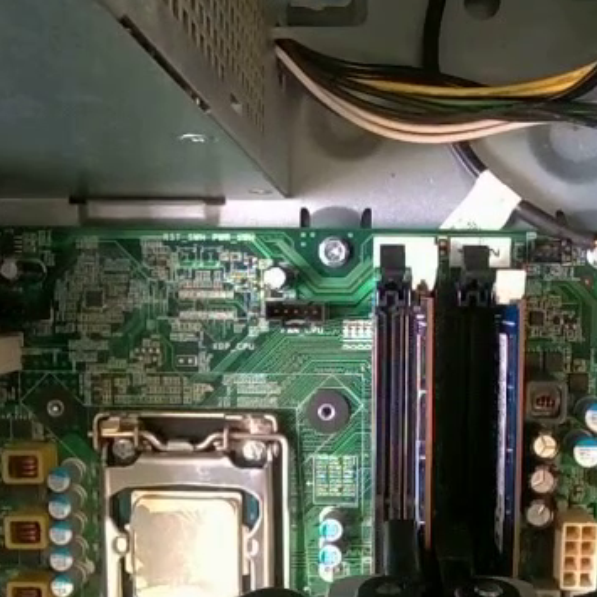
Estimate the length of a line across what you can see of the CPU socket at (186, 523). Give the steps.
Actual size ~ 4.9 cm
Endpoints: (105, 530), (286, 516)
Apparent size = sqrt((286 - 105)**2 + (530 - 516)**2) = 182 px
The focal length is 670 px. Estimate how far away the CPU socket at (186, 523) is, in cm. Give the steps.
Distance from the camera = focal length * actual size / apparent size = 670 * 4.9 / 182 = 18.0 cm
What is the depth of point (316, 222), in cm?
18.7
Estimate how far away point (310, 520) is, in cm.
18.5
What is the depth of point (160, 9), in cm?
7.4
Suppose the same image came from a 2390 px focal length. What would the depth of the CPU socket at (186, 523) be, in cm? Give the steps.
Distance from the camera = focal length * actual size / apparent size = 2390 * 4.9 / 182 = 64.3 cm
